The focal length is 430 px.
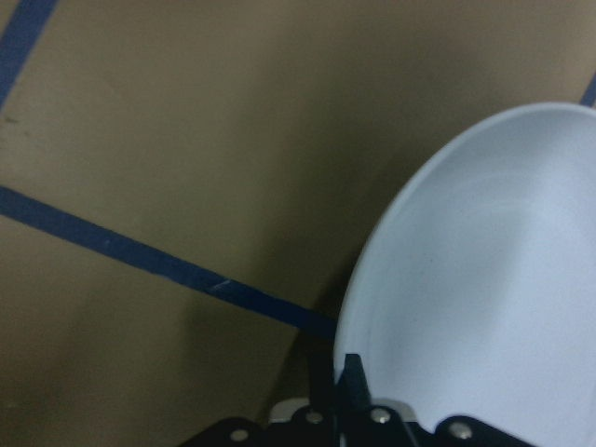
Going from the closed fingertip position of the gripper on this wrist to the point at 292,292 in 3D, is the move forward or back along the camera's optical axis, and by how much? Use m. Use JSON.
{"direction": "forward", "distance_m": 0.027}

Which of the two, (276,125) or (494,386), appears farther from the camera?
(494,386)

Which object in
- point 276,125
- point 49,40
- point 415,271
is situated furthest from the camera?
point 415,271

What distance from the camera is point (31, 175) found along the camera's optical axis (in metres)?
0.15

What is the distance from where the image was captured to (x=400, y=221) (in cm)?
19.0

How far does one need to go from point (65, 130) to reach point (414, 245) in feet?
0.48

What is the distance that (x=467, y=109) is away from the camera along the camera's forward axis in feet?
0.65

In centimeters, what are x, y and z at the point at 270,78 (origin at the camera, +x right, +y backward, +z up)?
(-1.2, -16.7, 5.6)

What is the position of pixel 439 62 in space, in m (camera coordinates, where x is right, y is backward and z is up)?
(0.060, -0.188, 0.070)

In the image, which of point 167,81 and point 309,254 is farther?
point 309,254

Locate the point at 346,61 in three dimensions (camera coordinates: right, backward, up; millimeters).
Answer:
(18, -175, 66)

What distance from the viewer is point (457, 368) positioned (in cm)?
21.3

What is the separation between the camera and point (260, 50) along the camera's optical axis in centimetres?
16.4

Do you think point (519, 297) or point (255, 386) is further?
point (519, 297)

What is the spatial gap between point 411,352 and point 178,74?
0.516 feet

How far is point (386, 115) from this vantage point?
7.30 inches

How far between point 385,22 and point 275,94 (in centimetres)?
5.6

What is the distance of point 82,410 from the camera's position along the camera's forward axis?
169mm

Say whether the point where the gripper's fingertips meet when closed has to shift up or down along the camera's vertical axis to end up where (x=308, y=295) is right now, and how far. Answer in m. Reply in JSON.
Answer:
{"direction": "up", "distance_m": 0.026}

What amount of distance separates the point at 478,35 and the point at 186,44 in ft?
0.42

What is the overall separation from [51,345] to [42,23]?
0.372 feet

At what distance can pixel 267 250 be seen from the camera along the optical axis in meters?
0.18

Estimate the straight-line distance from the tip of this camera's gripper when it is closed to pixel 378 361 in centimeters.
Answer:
4.3

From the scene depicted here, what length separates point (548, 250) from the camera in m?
0.22

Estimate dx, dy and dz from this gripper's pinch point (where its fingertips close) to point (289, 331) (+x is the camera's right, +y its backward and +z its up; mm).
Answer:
(-18, -29, 11)

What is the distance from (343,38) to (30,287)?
0.15 m

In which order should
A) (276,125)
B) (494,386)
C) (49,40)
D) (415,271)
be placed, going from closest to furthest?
(49,40) → (276,125) → (415,271) → (494,386)
